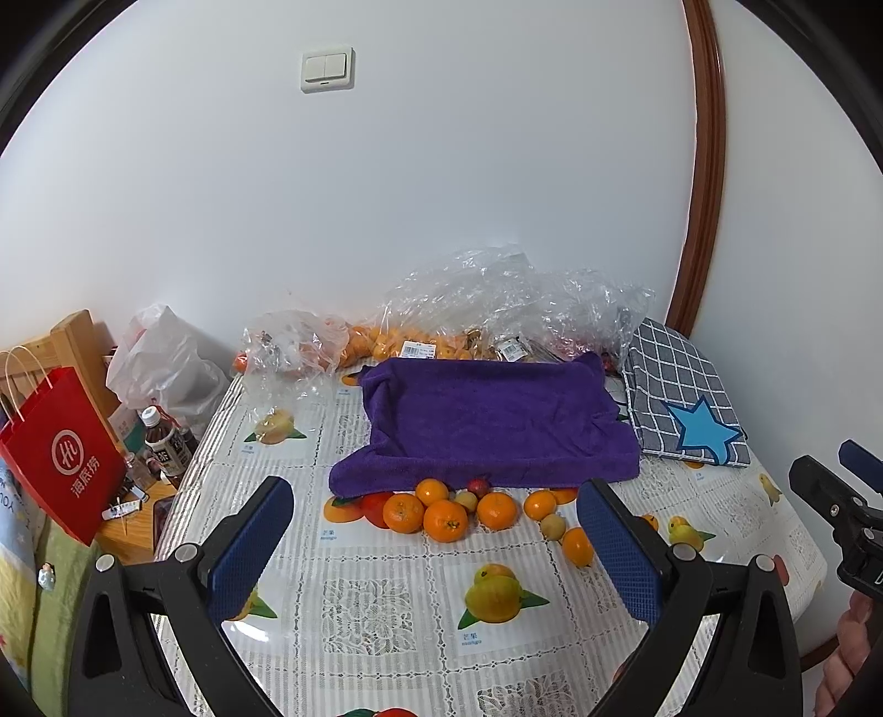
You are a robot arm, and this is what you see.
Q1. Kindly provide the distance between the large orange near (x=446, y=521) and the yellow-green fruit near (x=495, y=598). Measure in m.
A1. ~0.089 m.

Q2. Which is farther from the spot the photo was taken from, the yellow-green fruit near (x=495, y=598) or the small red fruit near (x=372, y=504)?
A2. The small red fruit.

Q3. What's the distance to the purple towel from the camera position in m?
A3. ~0.457 m.

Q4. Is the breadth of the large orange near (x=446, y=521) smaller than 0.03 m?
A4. Nope.

